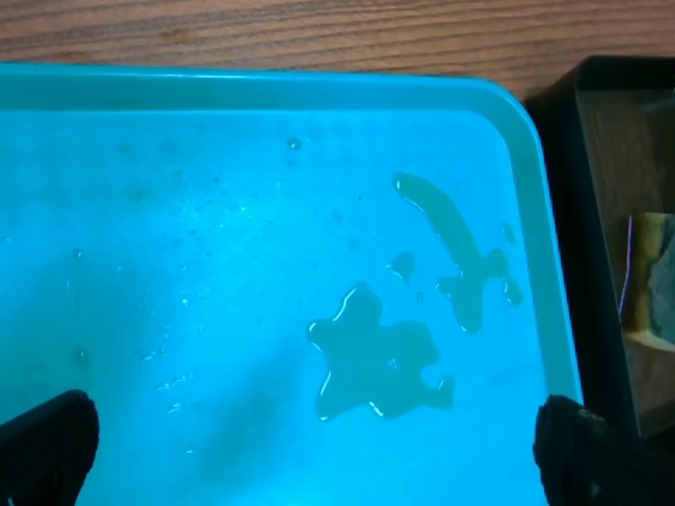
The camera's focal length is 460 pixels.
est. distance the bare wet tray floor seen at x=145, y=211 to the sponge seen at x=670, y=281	35.5 centimetres
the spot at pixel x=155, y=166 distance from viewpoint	22.1 centimetres
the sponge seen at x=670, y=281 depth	33.6 centimetres
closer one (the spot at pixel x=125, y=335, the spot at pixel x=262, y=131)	The spot at pixel x=125, y=335
